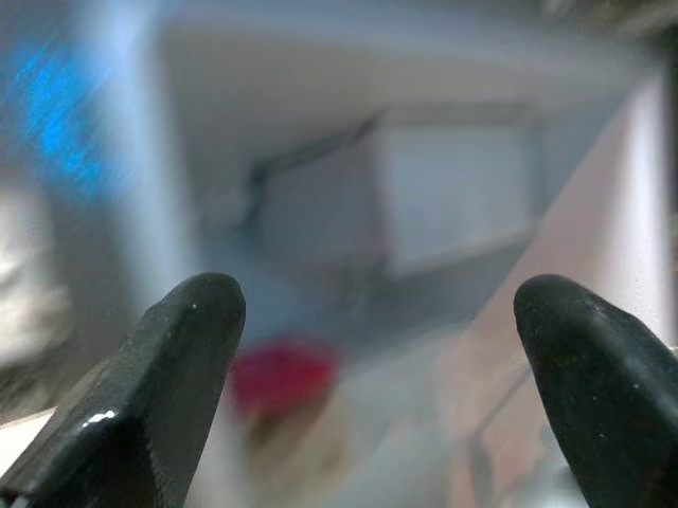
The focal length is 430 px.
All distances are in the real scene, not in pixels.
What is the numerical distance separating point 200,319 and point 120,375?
0.018 m

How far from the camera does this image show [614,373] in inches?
2.61

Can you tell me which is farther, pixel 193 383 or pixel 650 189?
pixel 650 189

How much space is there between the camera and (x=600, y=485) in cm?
6.9

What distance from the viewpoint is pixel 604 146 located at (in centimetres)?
36.5

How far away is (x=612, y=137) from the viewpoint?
358mm

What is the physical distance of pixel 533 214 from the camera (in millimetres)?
393

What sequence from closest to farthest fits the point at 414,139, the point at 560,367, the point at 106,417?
the point at 106,417, the point at 560,367, the point at 414,139

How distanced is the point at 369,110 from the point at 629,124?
22.3 cm

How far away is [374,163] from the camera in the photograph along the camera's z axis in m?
0.328

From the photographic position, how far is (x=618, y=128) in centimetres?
35.4

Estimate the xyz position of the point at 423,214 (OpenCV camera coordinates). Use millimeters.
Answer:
(62, -29, 317)

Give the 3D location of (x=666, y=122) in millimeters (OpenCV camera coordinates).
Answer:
(256, -103, 331)

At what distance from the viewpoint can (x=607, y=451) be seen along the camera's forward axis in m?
0.068

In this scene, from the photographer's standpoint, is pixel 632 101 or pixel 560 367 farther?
pixel 632 101

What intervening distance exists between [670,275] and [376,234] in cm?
24.3

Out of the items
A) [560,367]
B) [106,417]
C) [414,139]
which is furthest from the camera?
[414,139]

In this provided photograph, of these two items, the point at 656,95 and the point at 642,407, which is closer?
the point at 642,407

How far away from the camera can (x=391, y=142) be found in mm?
313

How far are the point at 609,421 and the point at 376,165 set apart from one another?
0.903ft

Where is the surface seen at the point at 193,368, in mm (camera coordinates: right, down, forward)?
(-25, 19, 72)

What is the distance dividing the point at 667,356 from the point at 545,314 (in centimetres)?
2.4

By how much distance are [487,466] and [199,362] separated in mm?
515
